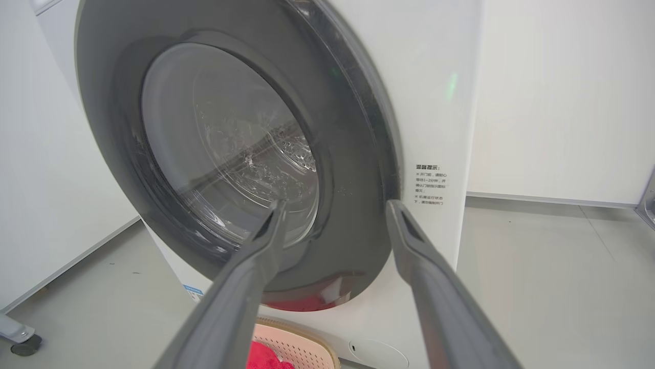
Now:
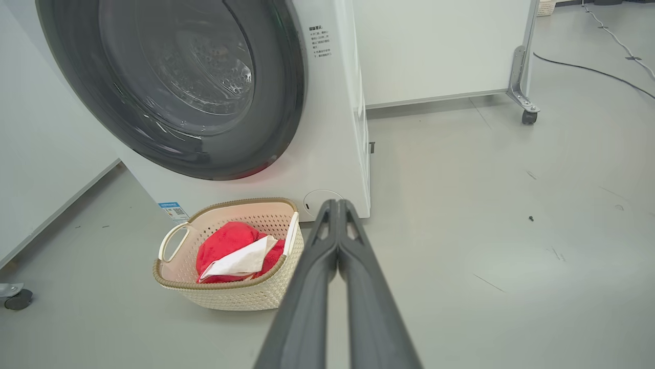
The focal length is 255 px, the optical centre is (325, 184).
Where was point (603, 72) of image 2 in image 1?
out of view
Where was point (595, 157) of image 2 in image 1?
out of view
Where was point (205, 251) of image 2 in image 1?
out of view
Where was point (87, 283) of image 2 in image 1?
[94, 346]
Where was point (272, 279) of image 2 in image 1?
out of view
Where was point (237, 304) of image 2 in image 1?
out of view
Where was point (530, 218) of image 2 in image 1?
out of view
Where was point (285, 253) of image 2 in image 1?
out of view
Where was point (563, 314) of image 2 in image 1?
out of view
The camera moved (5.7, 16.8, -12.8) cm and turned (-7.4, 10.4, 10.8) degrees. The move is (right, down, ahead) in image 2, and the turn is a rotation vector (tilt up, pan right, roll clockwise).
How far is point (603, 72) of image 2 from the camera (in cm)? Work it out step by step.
Match in image 1: out of view, so can't triangulate
Depth: about 101.1 cm
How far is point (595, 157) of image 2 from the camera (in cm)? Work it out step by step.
Match in image 1: out of view, so can't triangulate
Depth: about 65.1 cm
